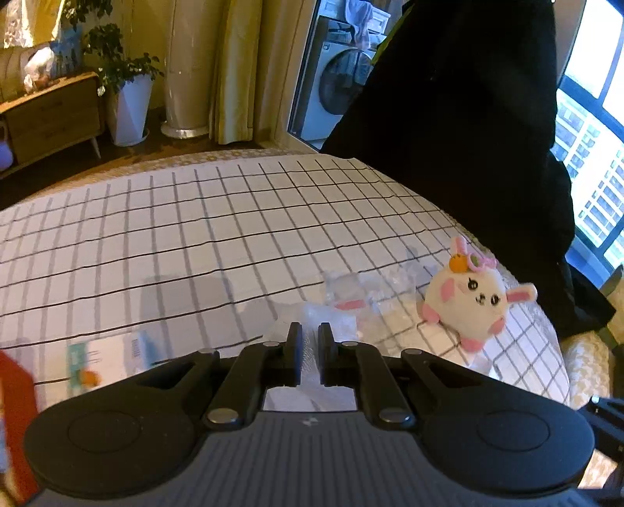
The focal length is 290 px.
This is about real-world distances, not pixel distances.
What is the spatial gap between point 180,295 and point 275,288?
0.11 metres

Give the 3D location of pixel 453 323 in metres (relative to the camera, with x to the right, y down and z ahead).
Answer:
(0.172, 0.077, 0.310)

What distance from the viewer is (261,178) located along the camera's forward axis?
472mm

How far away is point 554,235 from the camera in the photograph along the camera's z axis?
506mm

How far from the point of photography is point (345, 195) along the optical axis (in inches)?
19.20

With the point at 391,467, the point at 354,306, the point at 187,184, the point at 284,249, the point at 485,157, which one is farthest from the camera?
the point at 485,157

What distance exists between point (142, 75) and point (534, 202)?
5.585 ft

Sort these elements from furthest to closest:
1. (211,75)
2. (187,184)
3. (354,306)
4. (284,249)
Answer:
(211,75)
(187,184)
(284,249)
(354,306)

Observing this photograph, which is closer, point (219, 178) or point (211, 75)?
point (219, 178)

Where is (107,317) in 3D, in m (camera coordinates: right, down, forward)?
(-0.215, 0.062, 0.253)

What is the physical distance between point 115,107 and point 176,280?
1.43 meters

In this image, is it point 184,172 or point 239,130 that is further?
point 239,130

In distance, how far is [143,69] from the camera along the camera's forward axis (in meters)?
1.08

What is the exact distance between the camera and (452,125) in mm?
507

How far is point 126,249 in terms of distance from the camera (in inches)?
12.46

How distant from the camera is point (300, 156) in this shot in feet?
1.82

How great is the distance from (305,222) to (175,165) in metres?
0.26

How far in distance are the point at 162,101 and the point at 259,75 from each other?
0.67m

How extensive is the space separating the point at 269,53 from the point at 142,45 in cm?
73.6

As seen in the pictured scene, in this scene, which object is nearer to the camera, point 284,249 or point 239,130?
point 284,249

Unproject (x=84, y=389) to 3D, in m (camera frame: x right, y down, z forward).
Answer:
(-0.195, 0.113, 0.177)

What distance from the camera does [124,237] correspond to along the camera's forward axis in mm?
328

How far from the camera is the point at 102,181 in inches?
15.47
